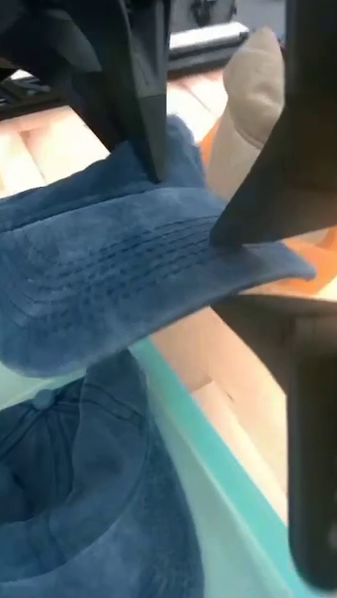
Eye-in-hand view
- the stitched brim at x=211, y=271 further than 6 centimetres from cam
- yes
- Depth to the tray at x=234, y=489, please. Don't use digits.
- twenty-two centimetres
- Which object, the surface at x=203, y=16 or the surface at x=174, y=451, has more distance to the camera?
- the surface at x=203, y=16
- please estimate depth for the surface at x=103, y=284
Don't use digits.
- ten centimetres
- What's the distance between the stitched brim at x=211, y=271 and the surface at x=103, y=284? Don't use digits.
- three centimetres
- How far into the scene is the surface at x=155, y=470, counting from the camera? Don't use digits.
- twenty-one centimetres
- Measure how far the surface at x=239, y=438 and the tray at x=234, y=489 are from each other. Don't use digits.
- three centimetres
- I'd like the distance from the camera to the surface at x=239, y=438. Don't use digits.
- twenty-four centimetres
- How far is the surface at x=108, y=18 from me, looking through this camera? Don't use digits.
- ten centimetres
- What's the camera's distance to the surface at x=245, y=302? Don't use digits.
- eight centimetres
